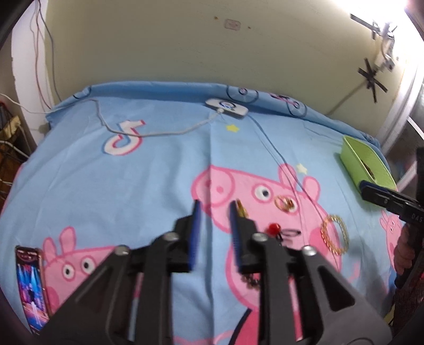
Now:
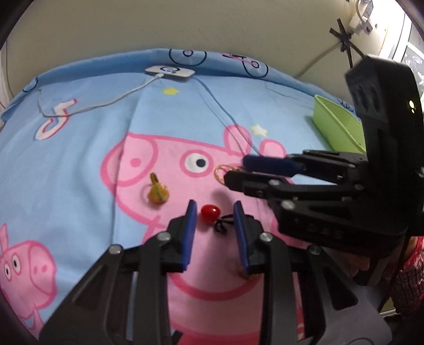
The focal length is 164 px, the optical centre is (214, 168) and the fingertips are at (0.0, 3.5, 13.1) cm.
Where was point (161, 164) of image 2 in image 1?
[238, 192]
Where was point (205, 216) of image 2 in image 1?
[271, 231]
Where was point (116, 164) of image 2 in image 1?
[205, 190]
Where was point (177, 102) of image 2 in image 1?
[240, 140]
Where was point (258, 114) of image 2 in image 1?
[300, 153]
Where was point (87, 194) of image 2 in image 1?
[184, 212]
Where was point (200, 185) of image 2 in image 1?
[267, 210]
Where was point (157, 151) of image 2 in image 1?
[234, 182]
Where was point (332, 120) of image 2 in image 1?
[355, 158]
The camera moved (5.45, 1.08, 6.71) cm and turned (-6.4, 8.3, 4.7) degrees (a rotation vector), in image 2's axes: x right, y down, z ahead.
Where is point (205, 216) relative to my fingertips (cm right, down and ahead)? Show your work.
Match in image 1: (271, 231)
Lens distortion: too large to triangulate
Estimated depth: about 12.3 cm
Right of the camera = (x - centre x) * depth / focal length = (205 - 214) * 12.3 / 164 = -0.7 cm
Down from the camera = (y - centre y) * depth / focal length = (216 - 168) * 12.3 / 164 = 3.6 cm
From the fingertips = (right, down, depth) - fingertips = (-0.7, 3.6, 12.3) - (0.0, 3.5, 13.1) = (-0.7, 0.1, -0.8) cm
Is that point where the fingertips would close? yes
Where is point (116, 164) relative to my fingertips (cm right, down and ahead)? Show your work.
Match in image 1: (205, 190)
Lens distortion: too large to triangulate
Estimated depth: about 13.9 cm
Right of the camera: about -9.4 cm
Down from the camera: about -0.4 cm
From the fingertips = (right, down, depth) - fingertips = (-9.4, -0.4, 13.9) - (0.0, 3.5, 13.1) = (-9.4, -3.9, 0.8) cm
Is that point where the fingertips would close? no
